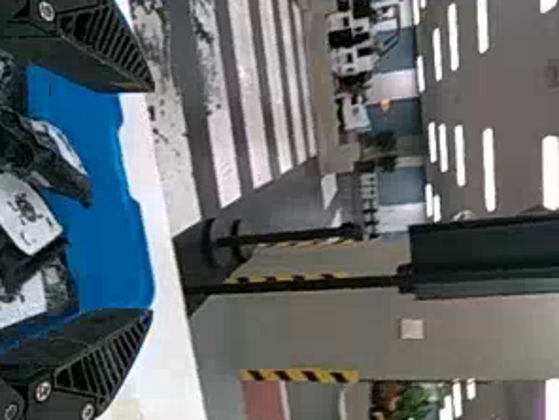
[request] Could you figure out which of the point at (531, 301) and the point at (303, 226) is farther away?
[reply] The point at (303, 226).
[request] For this photo, is the point at (323, 8) or the point at (535, 74) closer to the camera?
[reply] The point at (535, 74).
[request] Which is at less depth: the point at (552, 8) or the point at (476, 133)?
[reply] The point at (552, 8).
[request] What's the as-the-crow-flies distance from the point at (254, 31) to the point at (323, 8)?
[reply] 3.22 m.
[request] What's the distance to the point at (254, 31) from the camera position?
[reply] 3.74 m.
